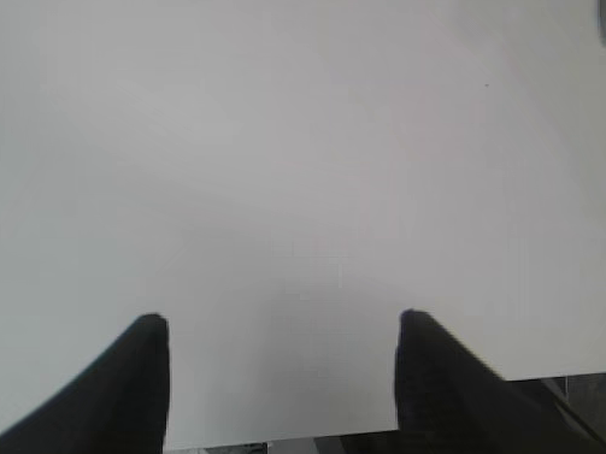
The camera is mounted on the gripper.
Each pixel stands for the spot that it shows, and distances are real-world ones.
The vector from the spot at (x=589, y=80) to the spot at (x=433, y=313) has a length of 6.7 inches.
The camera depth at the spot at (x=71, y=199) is 13.3 inches.
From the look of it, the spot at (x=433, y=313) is 14.7 inches from the camera.
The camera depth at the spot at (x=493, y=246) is 14.7 inches.
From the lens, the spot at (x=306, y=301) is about 14.3 inches away.
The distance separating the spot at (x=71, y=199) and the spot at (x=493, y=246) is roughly 10.0 inches.
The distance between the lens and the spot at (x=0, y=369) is 13.5 inches.
